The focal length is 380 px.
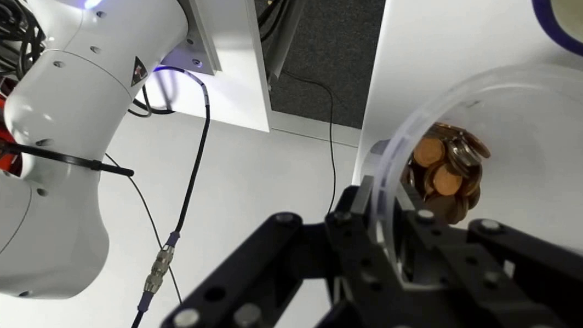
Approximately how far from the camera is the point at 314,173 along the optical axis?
2058mm

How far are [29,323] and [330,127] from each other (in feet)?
5.610

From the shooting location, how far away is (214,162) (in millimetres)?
2061

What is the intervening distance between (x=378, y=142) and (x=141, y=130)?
6.417 ft

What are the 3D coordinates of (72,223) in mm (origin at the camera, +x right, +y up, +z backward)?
(-237, -64, -416)

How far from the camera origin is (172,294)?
1.765 m

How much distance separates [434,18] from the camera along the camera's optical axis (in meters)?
0.255

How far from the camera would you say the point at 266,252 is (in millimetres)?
111

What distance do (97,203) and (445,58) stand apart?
1.347ft

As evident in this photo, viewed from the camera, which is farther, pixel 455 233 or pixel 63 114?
pixel 63 114

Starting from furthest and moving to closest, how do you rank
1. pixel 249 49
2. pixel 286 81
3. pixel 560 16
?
pixel 286 81 > pixel 249 49 > pixel 560 16

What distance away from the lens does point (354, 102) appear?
1928 mm

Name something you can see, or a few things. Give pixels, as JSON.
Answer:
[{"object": "clear cup", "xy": [538, 163]}]

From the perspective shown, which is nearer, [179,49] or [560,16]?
[560,16]

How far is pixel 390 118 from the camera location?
0.372 meters

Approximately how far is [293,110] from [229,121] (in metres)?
1.401

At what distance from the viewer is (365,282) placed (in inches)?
3.54

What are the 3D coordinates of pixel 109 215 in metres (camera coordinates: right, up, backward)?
(-0.900, -0.254, -1.902)
